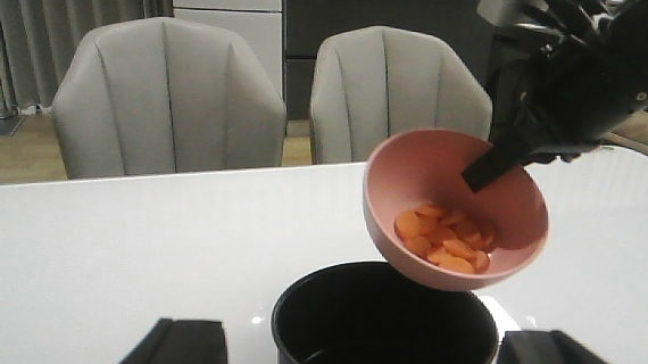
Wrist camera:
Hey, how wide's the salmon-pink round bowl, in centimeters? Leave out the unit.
12.9
